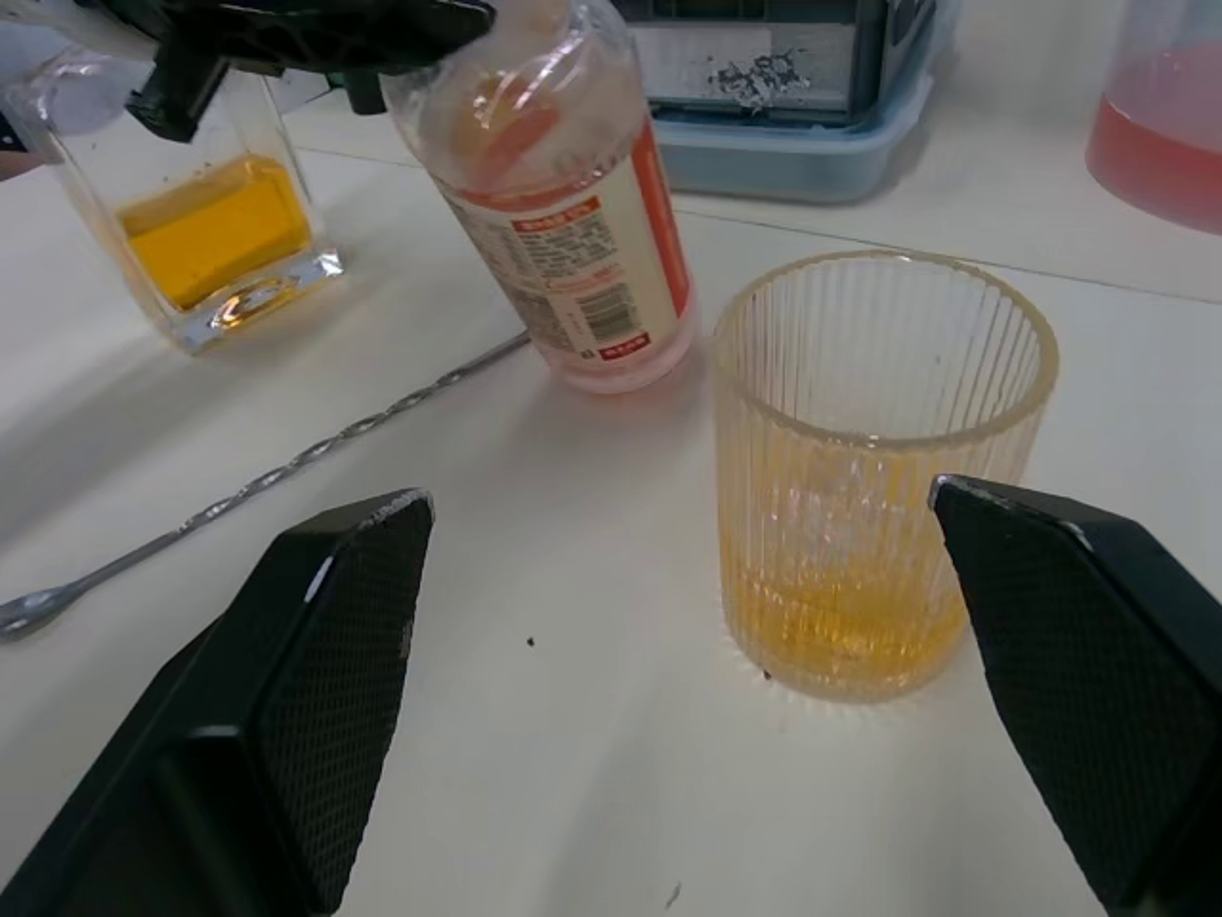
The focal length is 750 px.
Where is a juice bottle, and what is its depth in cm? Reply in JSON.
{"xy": [564, 201], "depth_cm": 19.8}
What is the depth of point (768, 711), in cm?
19.7
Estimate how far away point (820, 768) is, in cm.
18.5
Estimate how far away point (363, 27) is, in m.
0.159
